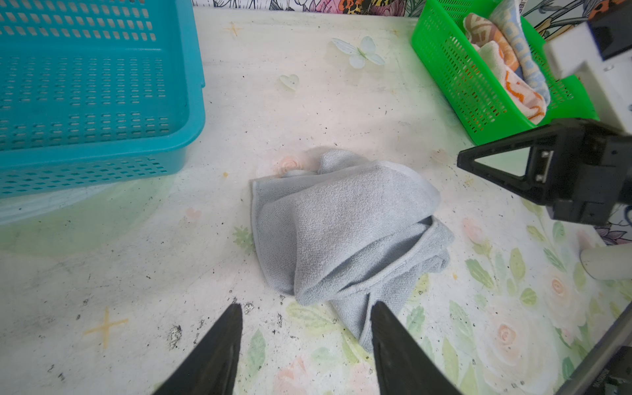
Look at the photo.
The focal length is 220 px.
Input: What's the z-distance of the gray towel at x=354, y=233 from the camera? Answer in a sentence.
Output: Relative to the camera, the gray towel at x=354, y=233 sits at a depth of 19.8 cm.
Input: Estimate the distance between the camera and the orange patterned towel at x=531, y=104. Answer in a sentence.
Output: Relative to the camera, the orange patterned towel at x=531, y=104 sits at a depth of 40.5 cm.
